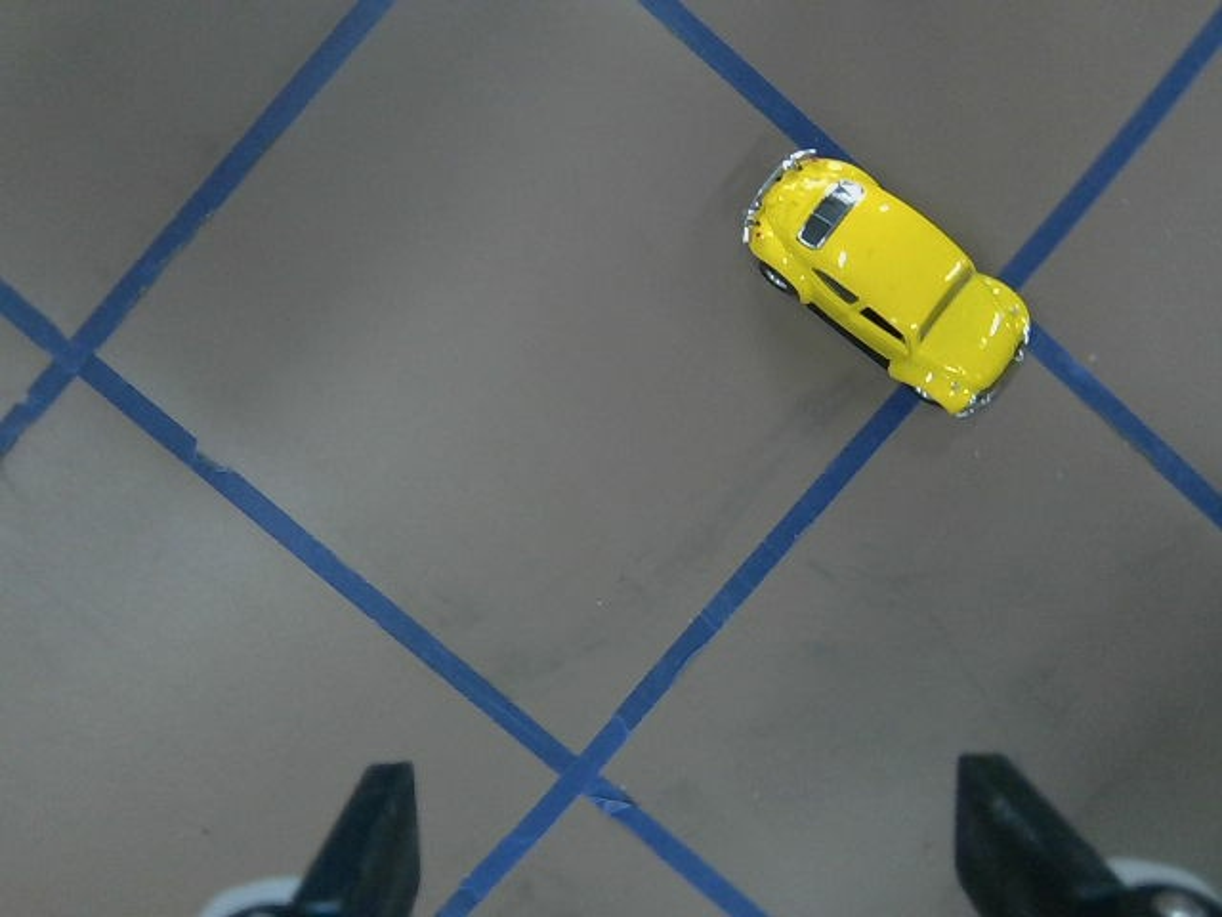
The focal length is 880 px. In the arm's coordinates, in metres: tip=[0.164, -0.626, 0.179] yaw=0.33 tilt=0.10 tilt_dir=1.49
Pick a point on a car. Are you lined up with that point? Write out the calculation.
Car: pixel (833, 239)
Where the gripper would land: (631, 607)
Gap right in the picture ≈ 0.068 m
Gap up in the picture ≈ 0.131 m
Picture right, in the arm's axes = (cos(yaw), sin(yaw)) = (cos(0.33), sin(0.33)) = (0.946, 0.324)
Picture up, in the arm's axes = (-sin(yaw), cos(yaw)) = (-0.324, 0.946)
Move = gap right · picture right + gap up · picture up = 0.068 · (0.946, 0.324) + 0.131 · (-0.324, 0.946) = (0.022, 0.146) m
Target = tip + move = (0.164, -0.626) + (0.022, 0.146) = (0.186, -0.480) m
Distance to move = √(0.022² + 0.146²) = 0.148 m
Lined up (within 0.02 m)? 0.148 ≥ 0.02, so no
